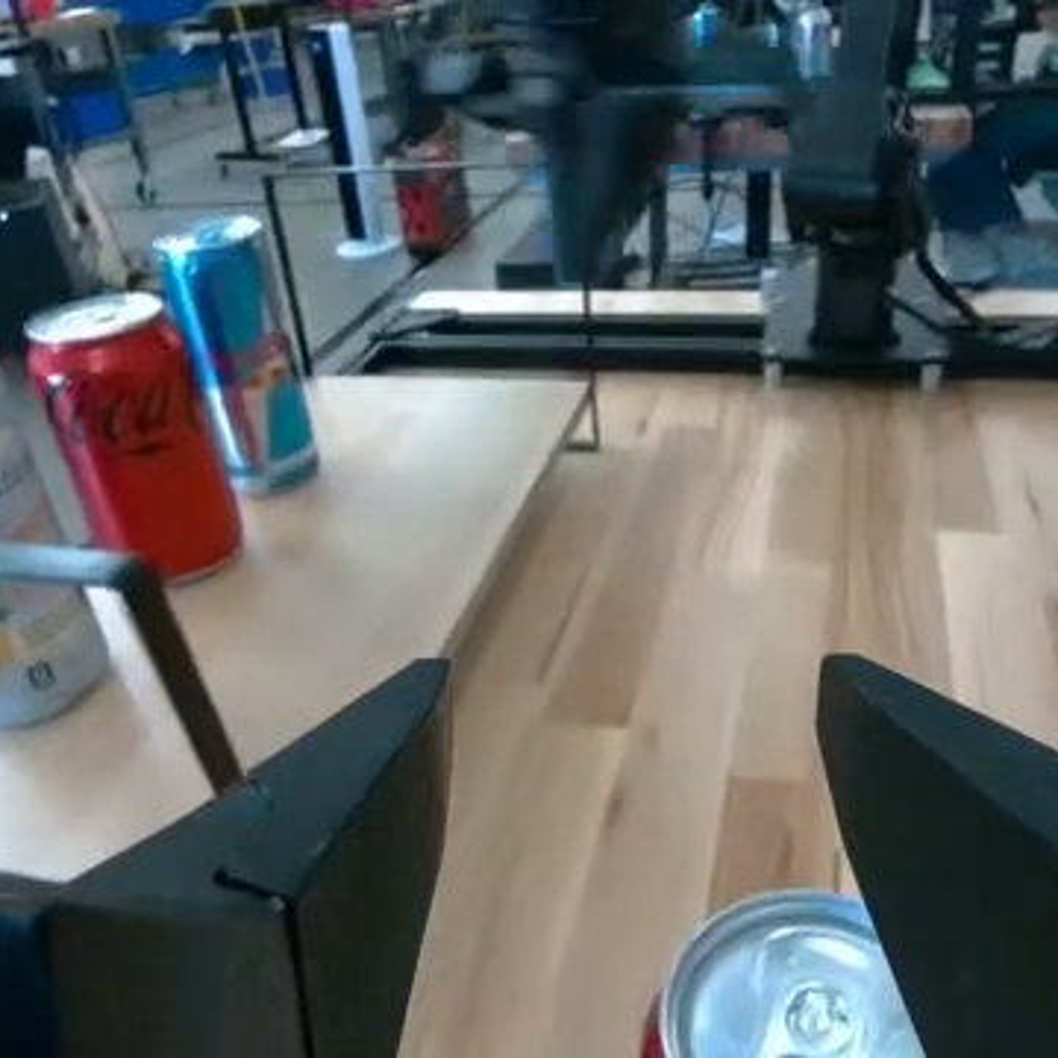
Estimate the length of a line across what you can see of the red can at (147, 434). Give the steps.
True size ≈ 5.9 cm
Edge pixels: (69, 461), (205, 415)
Size in the image = sqrt((205 - 69)^2 + (461 - 415)^2) = 144 px
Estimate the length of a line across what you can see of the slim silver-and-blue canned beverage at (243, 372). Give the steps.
True size ≈ 13.8 cm
Edge pixels: (203, 225), (276, 489)
Size in the image = sqrt((276 - 203)^2 + (489 - 225)^2) = 274 px
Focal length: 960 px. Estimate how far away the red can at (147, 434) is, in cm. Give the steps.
Depth = focal length * true size / size in the image = 960 * 5.9 / 144 = 39.3 cm
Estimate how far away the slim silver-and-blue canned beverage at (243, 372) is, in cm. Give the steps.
Depth = focal length * true size / size in the image = 960 * 13.8 / 274 = 48.4 cm
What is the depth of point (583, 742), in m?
0.398
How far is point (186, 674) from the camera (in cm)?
22.2
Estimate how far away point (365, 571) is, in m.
0.443
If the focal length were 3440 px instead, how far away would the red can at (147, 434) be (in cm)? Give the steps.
Depth = focal length * true size / size in the image = 3440 * 5.9 / 144 = 140.9 cm
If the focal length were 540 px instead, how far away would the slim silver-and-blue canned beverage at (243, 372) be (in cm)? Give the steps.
Depth = focal length * true size / size in the image = 540 * 13.8 / 274 = 27.2 cm
